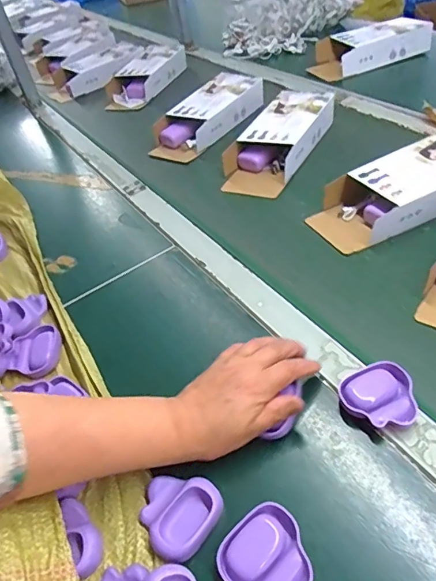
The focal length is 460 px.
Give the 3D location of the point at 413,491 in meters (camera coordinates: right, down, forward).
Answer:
(0.151, 0.155, 0.351)

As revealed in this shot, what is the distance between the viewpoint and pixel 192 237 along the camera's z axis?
2.036 feet

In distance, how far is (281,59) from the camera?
1052mm

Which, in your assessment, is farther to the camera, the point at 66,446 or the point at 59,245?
the point at 59,245

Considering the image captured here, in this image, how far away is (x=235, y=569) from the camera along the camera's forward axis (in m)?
0.327

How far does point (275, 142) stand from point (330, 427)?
0.439 meters

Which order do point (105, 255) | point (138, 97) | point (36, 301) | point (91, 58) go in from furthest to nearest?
point (91, 58), point (138, 97), point (105, 255), point (36, 301)

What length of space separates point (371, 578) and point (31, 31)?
64.28 inches

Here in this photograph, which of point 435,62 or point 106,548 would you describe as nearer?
point 106,548

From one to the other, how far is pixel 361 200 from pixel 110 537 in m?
0.476

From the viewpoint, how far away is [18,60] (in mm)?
1029

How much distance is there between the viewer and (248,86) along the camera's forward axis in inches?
32.45

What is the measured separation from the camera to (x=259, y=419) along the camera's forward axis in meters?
0.377

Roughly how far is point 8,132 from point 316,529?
1.053 metres

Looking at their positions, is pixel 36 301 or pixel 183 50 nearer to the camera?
pixel 36 301

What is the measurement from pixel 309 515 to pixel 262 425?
0.246 feet

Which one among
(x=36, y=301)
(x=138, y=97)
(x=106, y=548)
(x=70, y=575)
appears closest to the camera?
(x=70, y=575)

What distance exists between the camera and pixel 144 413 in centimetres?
37.0

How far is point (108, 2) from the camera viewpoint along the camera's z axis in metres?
1.753

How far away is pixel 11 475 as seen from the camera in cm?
30.7

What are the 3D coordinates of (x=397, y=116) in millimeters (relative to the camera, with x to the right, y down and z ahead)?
(301, -292, 766)

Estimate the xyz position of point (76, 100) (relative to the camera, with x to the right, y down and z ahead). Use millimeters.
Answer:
(-330, -445, 1068)

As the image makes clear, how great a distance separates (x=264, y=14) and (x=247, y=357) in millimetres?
963
